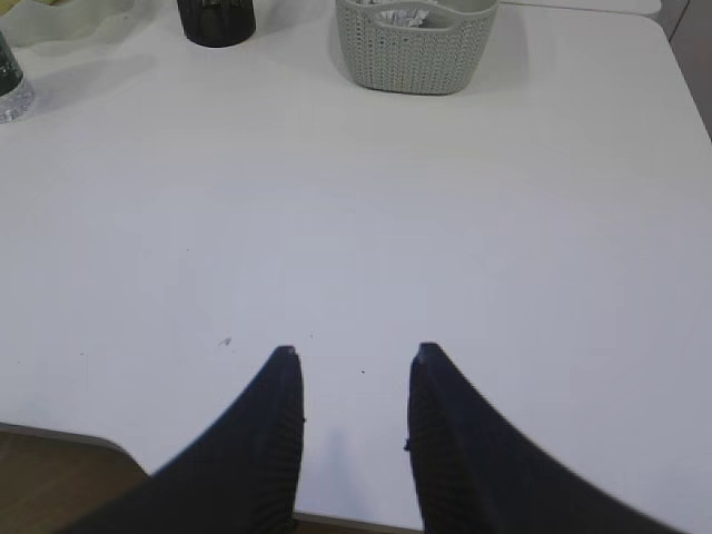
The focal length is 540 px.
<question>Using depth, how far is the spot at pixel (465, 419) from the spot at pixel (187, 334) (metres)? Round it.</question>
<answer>0.32 m</answer>
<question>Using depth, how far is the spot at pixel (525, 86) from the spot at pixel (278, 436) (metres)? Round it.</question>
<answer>0.54 m</answer>
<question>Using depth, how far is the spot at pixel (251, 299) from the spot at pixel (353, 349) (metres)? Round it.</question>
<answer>0.08 m</answer>
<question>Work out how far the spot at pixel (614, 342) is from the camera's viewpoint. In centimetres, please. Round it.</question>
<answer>37 cm</answer>
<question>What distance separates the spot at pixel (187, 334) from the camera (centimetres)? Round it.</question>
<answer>37 cm</answer>
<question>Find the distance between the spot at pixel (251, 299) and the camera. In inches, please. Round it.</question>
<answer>15 in</answer>
